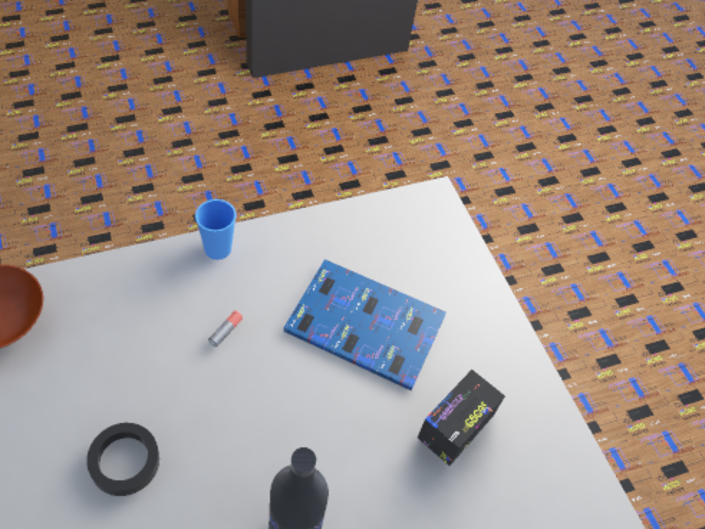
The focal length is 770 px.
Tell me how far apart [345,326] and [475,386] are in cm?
25.0

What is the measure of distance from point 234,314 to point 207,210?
0.656ft

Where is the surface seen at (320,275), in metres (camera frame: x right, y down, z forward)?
(-0.058, 0.021, 1.416)

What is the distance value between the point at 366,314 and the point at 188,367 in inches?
12.71

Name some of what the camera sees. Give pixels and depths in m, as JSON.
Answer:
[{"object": "book", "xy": [366, 323], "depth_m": 1.369}, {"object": "bottle", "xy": [297, 506], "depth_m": 0.978}]

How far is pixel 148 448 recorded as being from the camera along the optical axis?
1.191 m

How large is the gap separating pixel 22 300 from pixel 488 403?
81.2cm

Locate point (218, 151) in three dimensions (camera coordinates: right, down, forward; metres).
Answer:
(-0.452, -0.383, 2.577)

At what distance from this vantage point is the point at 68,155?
2.503 m

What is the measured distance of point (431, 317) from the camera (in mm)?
1390

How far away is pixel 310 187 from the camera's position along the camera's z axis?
2.526 m

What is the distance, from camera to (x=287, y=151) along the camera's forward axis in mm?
2607

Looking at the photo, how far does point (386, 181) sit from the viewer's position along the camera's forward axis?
101.27 inches

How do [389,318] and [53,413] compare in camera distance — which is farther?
[389,318]

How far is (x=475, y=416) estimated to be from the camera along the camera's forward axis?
4.007 feet

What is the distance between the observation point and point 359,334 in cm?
135.5
